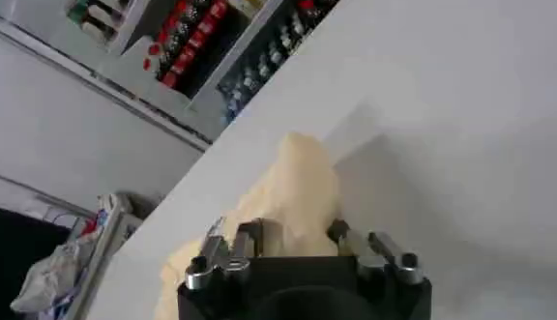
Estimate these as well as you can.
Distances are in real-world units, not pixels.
distance from point (x=41, y=236) to point (x=62, y=289) is roughly 0.49 m
The range from the camera to point (x=64, y=161) is 2.43 m.
From the lens, point (x=0, y=95) is about 2.06 m away.
The range from the camera to point (x=460, y=176) is 0.16 m.
A straight line from point (x=53, y=248) to point (x=460, y=176) would be 1.61 m long.
Depth-wise, of point (x=41, y=236) and point (x=62, y=289), the nearer is point (x=62, y=289).
Seen from the camera, point (x=53, y=248) lies at a depth of 1.34 m.
Point (x=150, y=258) is at a depth of 0.53 m.
